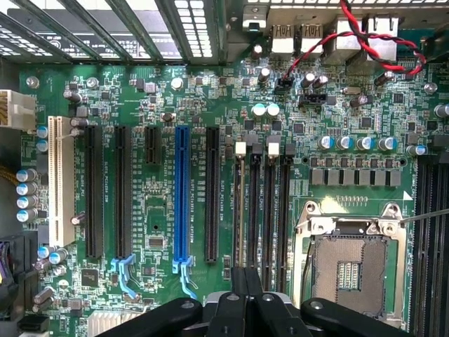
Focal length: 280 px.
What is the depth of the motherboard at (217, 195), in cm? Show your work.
Real span ≈ 26.9 cm
Edges: (27, 200), (416, 191)
Span in pixels = √((416 - 27)² + (200 - 191)²) = 389 px
Depth = focal length · real span / span in pixels = 280 · 26.9 / 389 = 19.4 cm
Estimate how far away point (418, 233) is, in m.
0.189
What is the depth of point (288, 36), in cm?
17.0
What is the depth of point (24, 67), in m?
0.190
